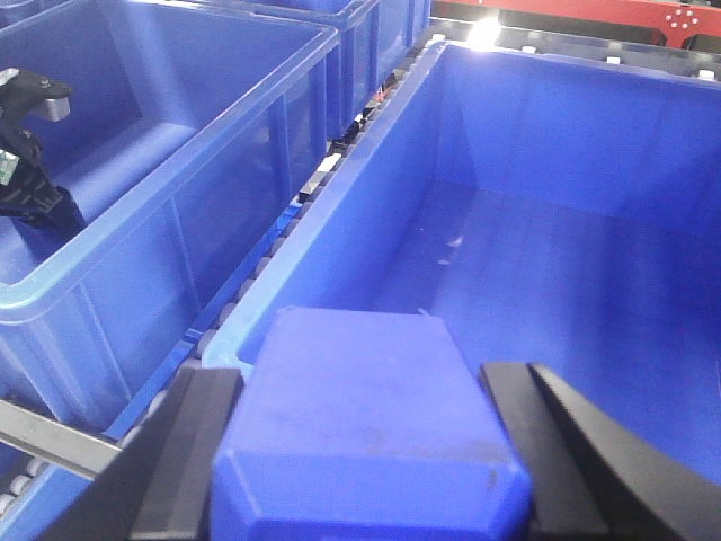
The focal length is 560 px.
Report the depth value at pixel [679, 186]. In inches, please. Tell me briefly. Along the camera's viewing axis, pixel [679, 186] is 23.1 in out.
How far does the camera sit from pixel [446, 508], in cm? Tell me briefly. The distance from the camera to pixel [446, 508] is 6.7 cm.
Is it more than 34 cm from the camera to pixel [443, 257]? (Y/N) Y.
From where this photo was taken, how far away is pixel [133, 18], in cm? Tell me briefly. Pixel [133, 18] is at a depth of 72.9 cm.
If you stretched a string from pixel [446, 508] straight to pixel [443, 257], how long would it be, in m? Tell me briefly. Measured in 3D, the distance from pixel [446, 508] to pixel [443, 257] is 0.528 m.
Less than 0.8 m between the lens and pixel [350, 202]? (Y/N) Y.
